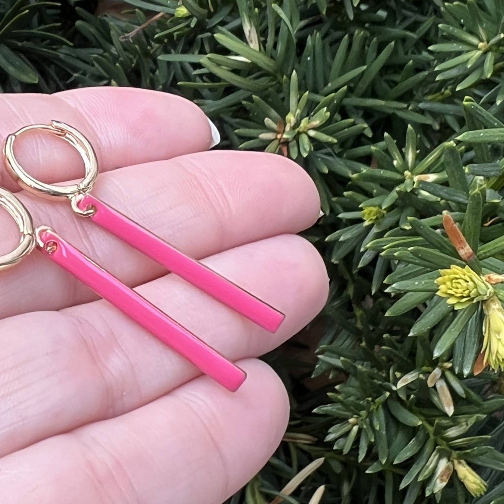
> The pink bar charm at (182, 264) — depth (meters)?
Maybe 0.161 m.
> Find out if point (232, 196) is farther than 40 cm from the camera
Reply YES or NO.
NO
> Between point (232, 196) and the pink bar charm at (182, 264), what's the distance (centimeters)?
Looks like 1.3 cm.
